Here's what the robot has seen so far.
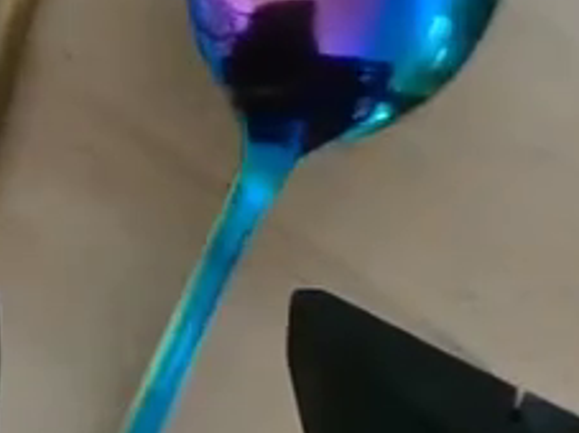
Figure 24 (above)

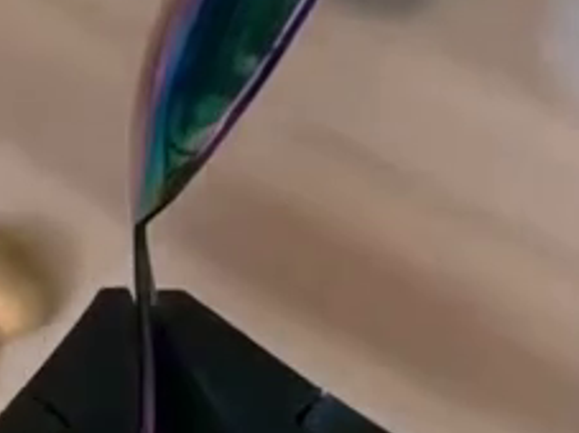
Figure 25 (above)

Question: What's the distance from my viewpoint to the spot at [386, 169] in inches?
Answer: 10.1 inches

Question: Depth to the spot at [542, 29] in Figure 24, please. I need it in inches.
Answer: 5.5 inches

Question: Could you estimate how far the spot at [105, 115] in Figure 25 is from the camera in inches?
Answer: 10.2 inches

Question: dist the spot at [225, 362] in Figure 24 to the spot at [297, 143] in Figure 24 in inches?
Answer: 1.7 inches

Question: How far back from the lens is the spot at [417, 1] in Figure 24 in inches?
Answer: 4.6 inches

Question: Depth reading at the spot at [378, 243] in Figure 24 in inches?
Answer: 5.6 inches

